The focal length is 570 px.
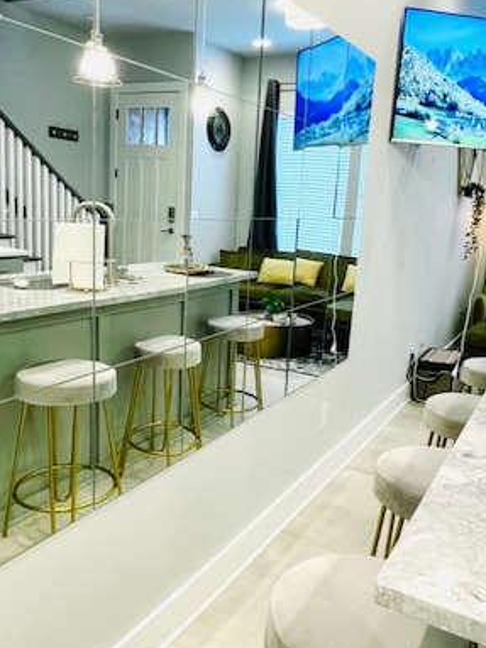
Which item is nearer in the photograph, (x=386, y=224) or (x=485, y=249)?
(x=386, y=224)

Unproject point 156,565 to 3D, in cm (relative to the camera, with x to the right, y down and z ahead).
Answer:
(-27, 78, 185)

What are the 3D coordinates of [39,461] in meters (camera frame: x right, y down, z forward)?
(-0.51, 0.34, 1.45)

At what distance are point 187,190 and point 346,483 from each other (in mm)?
2003

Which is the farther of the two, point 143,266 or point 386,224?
point 386,224

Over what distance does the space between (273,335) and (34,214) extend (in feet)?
4.36

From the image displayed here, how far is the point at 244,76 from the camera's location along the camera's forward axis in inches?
76.5

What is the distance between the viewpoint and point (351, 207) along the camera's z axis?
2819mm

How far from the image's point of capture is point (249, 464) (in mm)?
2307

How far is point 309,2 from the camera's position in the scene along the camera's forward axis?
2138 millimetres

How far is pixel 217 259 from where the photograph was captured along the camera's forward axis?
2.00m

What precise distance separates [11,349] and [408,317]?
3.37 metres

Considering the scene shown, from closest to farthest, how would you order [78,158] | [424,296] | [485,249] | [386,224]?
[78,158] → [386,224] → [424,296] → [485,249]

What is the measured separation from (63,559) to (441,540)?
105 centimetres

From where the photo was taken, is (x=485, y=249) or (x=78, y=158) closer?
(x=78, y=158)

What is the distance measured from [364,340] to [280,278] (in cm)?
111

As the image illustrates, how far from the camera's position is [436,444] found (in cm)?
327

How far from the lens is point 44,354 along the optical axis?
4.57 feet

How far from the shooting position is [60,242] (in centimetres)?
137

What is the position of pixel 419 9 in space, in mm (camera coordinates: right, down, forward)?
(997, -1770, 3119)

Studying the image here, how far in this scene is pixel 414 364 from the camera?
4.42m

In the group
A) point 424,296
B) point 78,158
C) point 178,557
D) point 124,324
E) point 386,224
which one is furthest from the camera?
point 424,296

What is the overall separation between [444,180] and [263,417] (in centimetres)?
298
